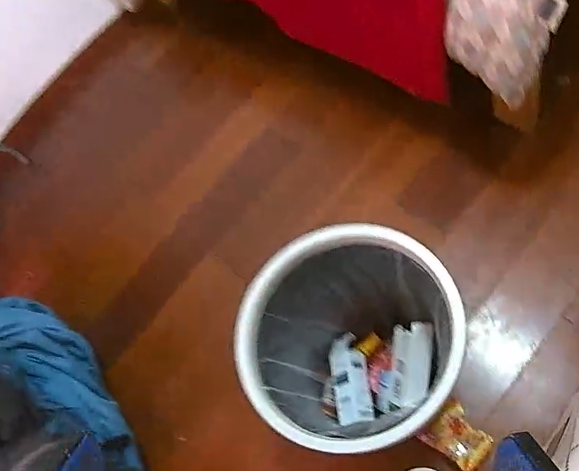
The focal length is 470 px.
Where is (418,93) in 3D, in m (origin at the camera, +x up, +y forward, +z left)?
(0.274, 0.853, -0.242)

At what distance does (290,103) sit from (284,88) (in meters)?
0.063

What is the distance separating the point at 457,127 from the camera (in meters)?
0.889

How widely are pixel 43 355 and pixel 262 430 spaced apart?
16.40 inches

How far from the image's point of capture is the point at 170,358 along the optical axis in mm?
870

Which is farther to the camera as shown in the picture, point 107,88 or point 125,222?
point 107,88

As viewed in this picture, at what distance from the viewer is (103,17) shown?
1.591m

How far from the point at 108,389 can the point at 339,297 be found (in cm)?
56.1

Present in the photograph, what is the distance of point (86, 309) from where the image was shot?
101.6 cm

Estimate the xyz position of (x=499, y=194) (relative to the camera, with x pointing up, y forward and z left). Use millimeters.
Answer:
(81, 789, -371)

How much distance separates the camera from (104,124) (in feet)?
4.411

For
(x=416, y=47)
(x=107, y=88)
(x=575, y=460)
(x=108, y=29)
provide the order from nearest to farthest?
(x=575, y=460)
(x=416, y=47)
(x=107, y=88)
(x=108, y=29)

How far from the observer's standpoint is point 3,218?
134.8cm

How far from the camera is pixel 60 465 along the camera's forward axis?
0.087 meters

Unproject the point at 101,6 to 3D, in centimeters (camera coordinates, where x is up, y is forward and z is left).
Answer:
(89.3, 156.0, 70.7)

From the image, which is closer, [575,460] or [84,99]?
[575,460]

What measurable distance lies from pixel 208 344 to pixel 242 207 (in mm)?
293

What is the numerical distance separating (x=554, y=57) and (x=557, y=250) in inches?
19.43

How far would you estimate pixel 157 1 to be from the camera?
1641 millimetres

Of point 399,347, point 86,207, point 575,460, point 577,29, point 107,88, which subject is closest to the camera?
point 575,460

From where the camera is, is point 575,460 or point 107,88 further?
point 107,88

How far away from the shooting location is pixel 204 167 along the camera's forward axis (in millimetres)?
1080

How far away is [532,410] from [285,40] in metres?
1.061
